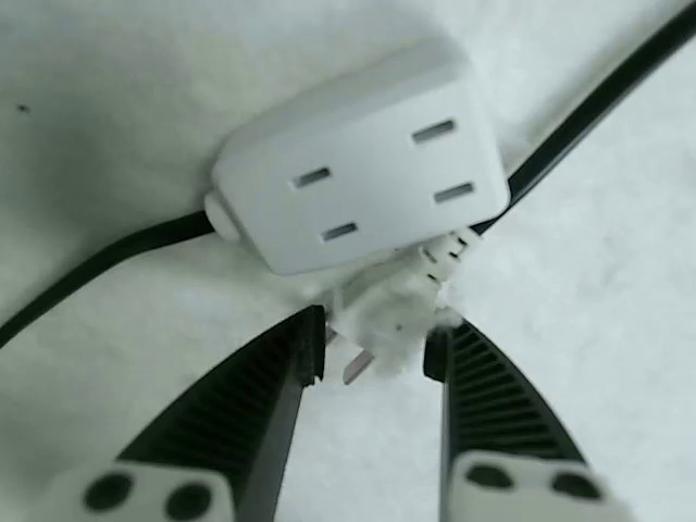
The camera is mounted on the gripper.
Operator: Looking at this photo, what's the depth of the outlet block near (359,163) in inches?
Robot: ~3.3 inches
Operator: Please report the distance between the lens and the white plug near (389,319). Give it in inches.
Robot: ~4.6 inches
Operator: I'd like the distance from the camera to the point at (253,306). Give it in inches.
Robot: ~5.1 inches
